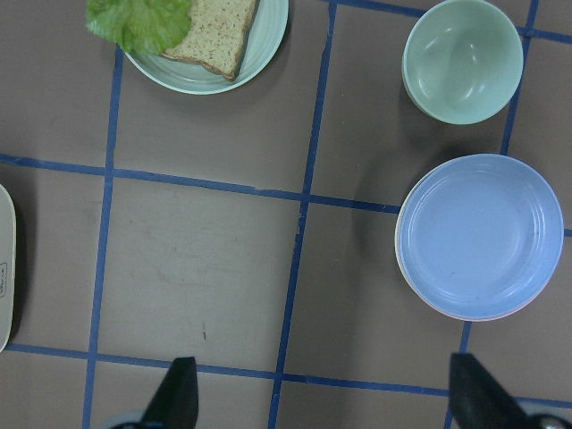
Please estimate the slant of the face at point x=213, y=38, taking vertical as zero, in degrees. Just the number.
86
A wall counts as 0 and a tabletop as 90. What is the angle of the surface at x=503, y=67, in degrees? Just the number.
35
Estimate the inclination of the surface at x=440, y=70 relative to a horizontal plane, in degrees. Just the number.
2
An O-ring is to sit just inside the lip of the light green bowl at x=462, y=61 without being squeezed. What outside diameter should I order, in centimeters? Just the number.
12.4
